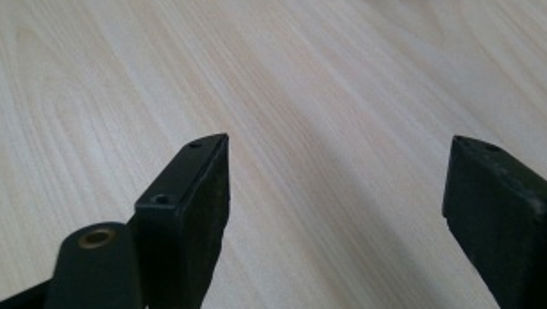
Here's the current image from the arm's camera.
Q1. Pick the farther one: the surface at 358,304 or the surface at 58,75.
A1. The surface at 58,75.

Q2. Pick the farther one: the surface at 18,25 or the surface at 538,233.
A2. The surface at 18,25.

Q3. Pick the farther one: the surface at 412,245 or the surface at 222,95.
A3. The surface at 222,95.

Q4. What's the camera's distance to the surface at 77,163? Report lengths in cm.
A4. 18.9 cm.

